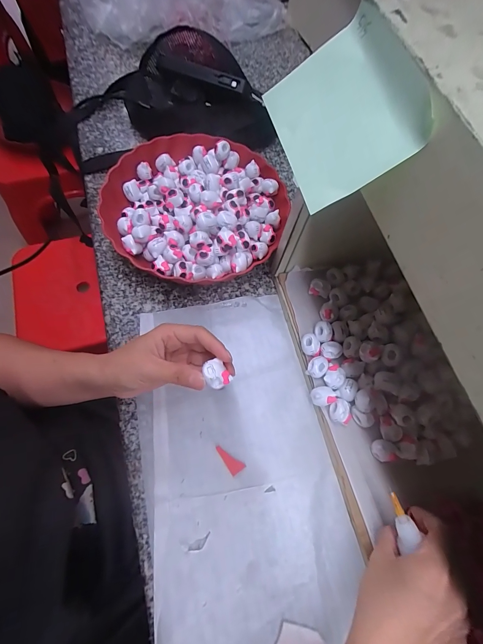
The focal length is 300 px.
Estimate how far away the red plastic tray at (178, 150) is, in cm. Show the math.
Opposite edges: (97, 209), (290, 209)
True size ≈ 26.2 cm
Size in the image = 290 − 97 = 193 px
Distance from the camera = focal length × true size / size in the image = 300 × 26.2 / 193 = 40.7 cm
